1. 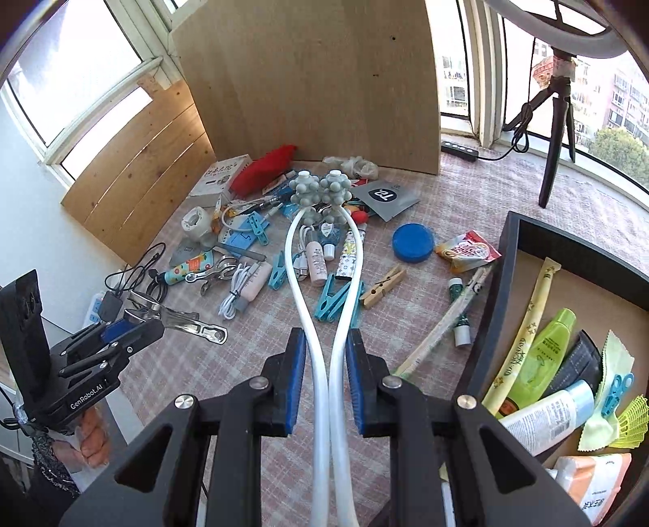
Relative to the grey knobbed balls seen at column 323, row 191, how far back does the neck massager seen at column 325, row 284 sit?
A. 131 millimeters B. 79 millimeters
A.
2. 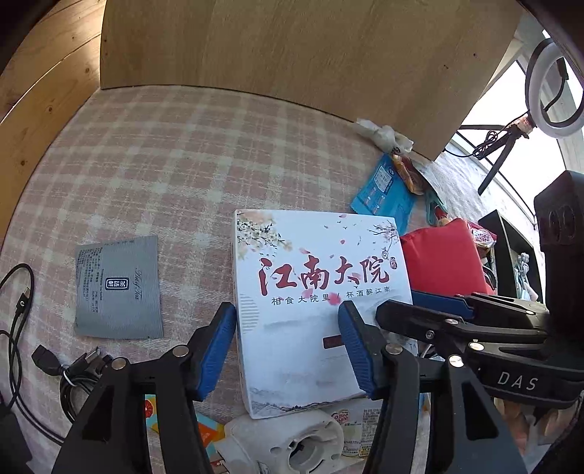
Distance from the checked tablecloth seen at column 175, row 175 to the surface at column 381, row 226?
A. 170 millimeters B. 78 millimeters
A.
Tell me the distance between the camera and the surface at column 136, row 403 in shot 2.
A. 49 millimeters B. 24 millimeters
A.
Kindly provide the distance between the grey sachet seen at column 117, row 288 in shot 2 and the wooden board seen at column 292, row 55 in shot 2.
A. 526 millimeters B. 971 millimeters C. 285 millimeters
C.
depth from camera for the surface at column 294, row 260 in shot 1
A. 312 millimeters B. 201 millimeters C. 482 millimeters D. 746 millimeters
A.
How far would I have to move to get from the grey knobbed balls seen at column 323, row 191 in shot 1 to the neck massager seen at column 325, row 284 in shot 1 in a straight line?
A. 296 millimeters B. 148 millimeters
B.
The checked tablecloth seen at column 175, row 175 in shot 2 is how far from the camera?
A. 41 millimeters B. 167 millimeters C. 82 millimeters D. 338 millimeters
B.
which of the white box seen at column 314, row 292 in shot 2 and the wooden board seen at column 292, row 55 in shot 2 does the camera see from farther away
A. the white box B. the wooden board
B.
